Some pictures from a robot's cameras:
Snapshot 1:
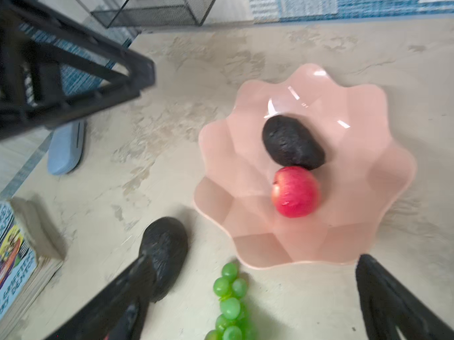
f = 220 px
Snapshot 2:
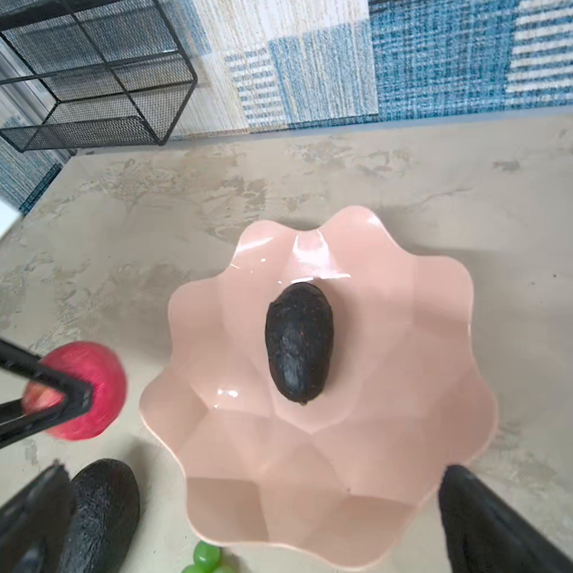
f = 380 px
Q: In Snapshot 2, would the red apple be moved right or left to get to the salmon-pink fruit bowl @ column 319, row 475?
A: Right
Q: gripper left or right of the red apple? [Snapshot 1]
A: Left
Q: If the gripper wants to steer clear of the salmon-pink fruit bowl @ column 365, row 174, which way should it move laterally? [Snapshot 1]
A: Left
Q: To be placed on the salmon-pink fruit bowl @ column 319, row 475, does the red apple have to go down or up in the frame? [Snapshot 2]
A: Down
